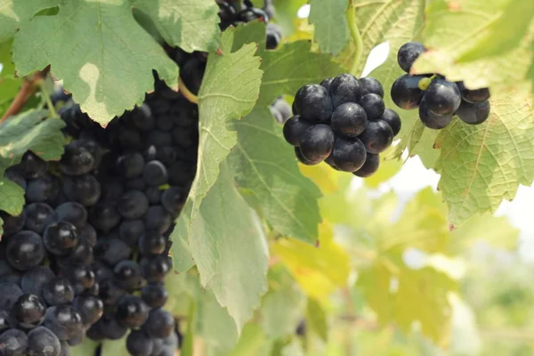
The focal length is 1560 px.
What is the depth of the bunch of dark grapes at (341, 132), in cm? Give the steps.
Endpoints: (283, 127), (401, 127)
Actual size ≈ 5.3 cm
Size in the image = 401 - 283 = 118 px
Depth = focal length * actual size / size in the image = 1560 * 5.3 / 118 = 70.1 cm
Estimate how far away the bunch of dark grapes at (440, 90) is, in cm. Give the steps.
Endpoints: (397, 52), (489, 115)
Actual size ≈ 4.9 cm
Size in the image = sqrt((489 - 397)^2 + (115 - 52)^2) = 112 px
Depth = focal length * actual size / size in the image = 1560 * 4.9 / 112 = 68.3 cm
